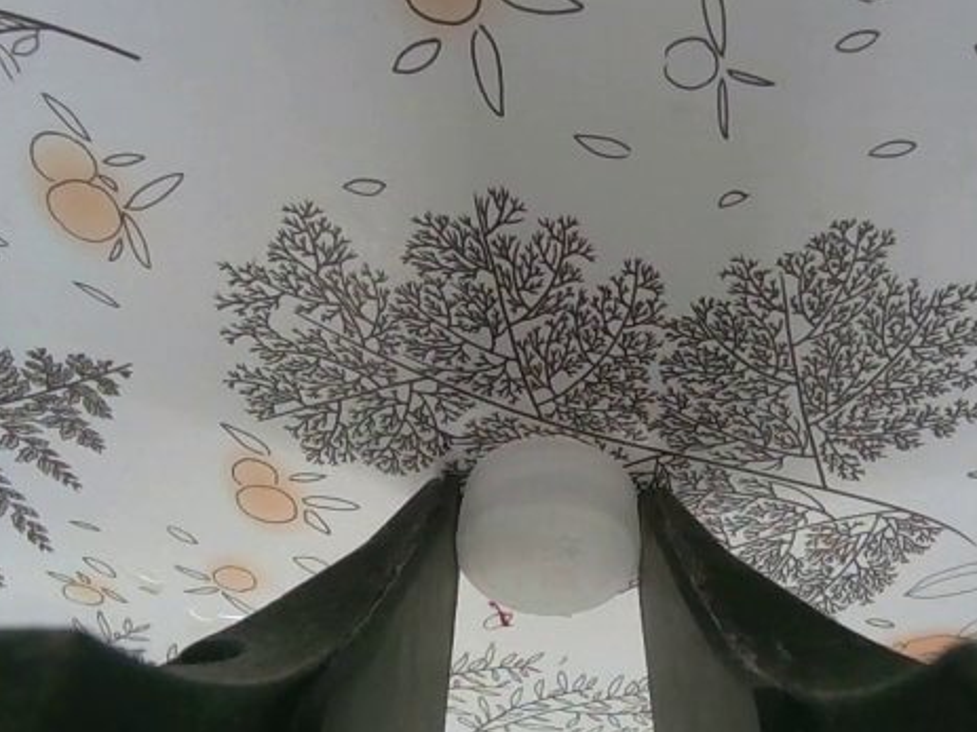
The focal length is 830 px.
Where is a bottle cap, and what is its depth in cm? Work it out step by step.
Pixel: (549, 530)
Endpoints: (545, 614), (553, 437)
Size in pixels = sqrt((553 - 545)**2 + (614 - 437)**2) = 177 px
True size ~ 3.1 cm
Distance from the camera = focal length * true size / size in pixels = 830 * 3.1 / 177 = 14.5 cm
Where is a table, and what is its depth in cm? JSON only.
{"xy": [830, 144], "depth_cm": 10.9}
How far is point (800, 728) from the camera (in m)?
0.051
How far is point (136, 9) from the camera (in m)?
0.101
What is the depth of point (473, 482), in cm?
14.2
